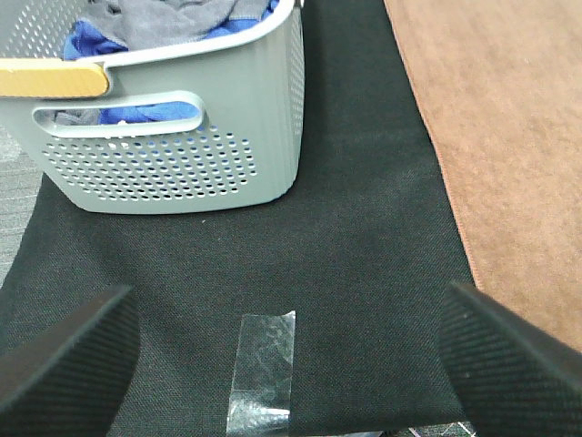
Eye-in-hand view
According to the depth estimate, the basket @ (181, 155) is 14.1 in from the camera.
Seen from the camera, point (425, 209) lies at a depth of 16.4 in.
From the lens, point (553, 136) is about 17.8 in away.
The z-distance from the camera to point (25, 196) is 18.7 in.
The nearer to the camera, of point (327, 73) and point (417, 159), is point (417, 159).
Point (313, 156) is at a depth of 18.4 in.
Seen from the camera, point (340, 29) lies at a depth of 23.1 in.
